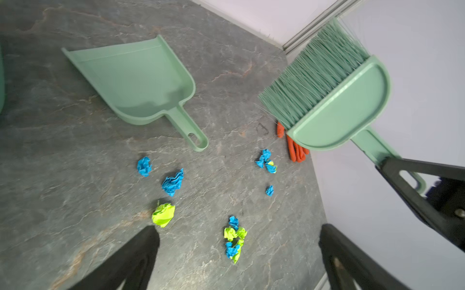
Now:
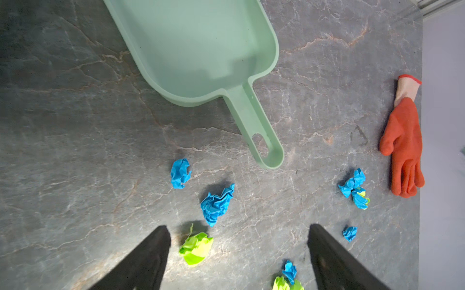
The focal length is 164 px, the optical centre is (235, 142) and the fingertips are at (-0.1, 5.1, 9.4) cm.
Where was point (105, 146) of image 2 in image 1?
[87, 157]
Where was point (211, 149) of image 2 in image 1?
[163, 150]
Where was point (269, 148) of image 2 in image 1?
[200, 140]
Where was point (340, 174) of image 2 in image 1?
[255, 154]
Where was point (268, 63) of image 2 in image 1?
[190, 91]
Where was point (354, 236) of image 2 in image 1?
[273, 192]
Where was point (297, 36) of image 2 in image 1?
[207, 74]
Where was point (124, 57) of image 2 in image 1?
[92, 99]
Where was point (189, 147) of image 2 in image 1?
[147, 150]
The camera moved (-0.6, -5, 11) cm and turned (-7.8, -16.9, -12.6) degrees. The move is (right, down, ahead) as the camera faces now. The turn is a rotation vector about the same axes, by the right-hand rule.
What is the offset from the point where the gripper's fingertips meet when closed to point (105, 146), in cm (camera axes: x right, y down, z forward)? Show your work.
Match in image 1: (87, 157)
Lens distortion: small
Corrected for the turn = (87, 157) rotated by (7.8, 16.9, 12.6) degrees = (159, 112)
Disparity in x = 159 - 105 = 54 px
Pixels from centre = 159 - 235 = -76 px
Depth = (focal length * move right - pixels from centre * move ahead) / disparity = (164 * (-0.6) - (-76) * 11) / 54 = (-98.4 - (-836)) / 54 = 737.6 / 54 = 13.7 cm
Right of the camera = (x - centre x) * depth / focal length = (105 - 235) * 13.7 / 164 = -10.9 cm
Down from the camera = (y - centre y) * depth / focal length = (146 - 142) * 13.7 / 164 = 0.3 cm
From the fingertips = (right, down, depth) - fingertips = (-10.9, 0.3, 13.7) - (-0.1, 5.1, 9.4) = (-10.8, -4.8, 4.3) cm
Between the fingers? no
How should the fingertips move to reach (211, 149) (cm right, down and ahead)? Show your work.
Match in image 1: (163, 150)
Lens distortion: small
Corrected for the turn = (163, 150) rotated by (7.8, 16.9, 12.6) degrees = (217, 118)
Disparity in y = 118 - 149 = -31 px
Pixels from centre = 118 - 142 = -24 px
Depth = (focal length * move down - pixels from centre * move ahead) / disparity = (164 * (-5) - (-24) * 11) / (-31) = (-820 - (-264)) / (-31) = -556 / (-31) = 17.9 cm
Right of the camera = (x - centre x) * depth / focal length = (211 - 235) * 17.9 / 164 = -2.6 cm
Down from the camera = (y - centre y) * depth / focal length = (149 - 142) * 17.9 / 164 = 0.8 cm
From the fingertips = (right, down, depth) - fingertips = (-2.6, 0.8, 17.9) - (-0.1, 5.1, 9.4) = (-2.5, -4.3, 8.5) cm
Between the fingers? no
